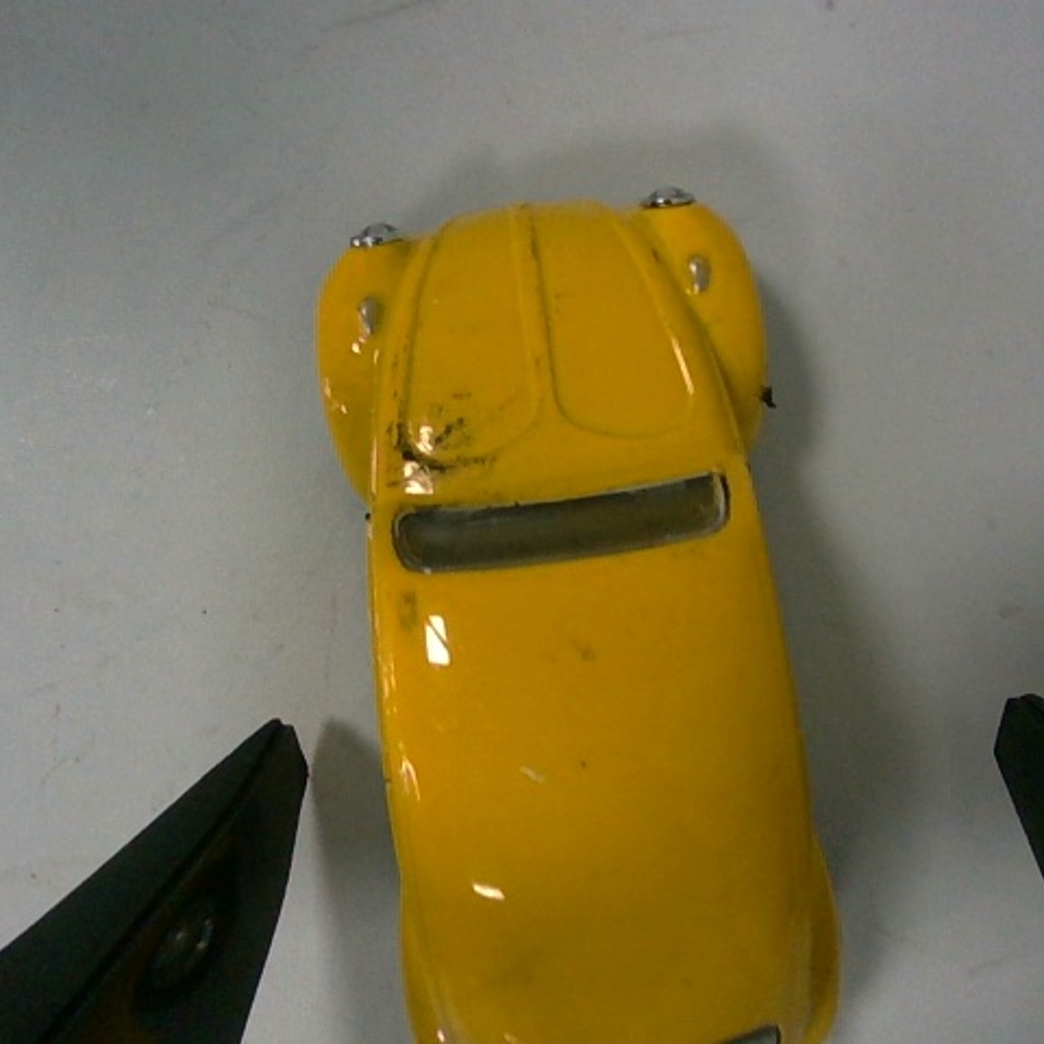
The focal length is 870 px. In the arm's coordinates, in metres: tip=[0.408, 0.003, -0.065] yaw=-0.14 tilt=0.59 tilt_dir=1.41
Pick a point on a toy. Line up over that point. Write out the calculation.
Toy: at (575, 655)
Where the gripper would land: (610, 726)
Error right in the picture ~ -0.005 m
Error up in the picture ~ 0.009 m
Picture right, in the arm's axes = (cos(yaw), sin(yaw)) = (cos(-0.14), sin(-0.14)) = (0.990, -0.140)
Picture up, in the arm's axes = (-sin(yaw), cos(yaw)) = (0.140, 0.990)
Move = error right * picture right + error up * picture up = -0.005 * (0.990, -0.140) + 0.009 * (0.140, 0.990) = (-0.004, 0.010) m
Goal = tip + move = (0.408, 0.003) + (-0.004, 0.010) = (0.404, 0.013) m
Length of the move = sqrt((-0.004)**2 + 0.010**2) = 0.011 m
Lined up to begin with (within 0.02 m)? 0.011 < 0.02, so yes
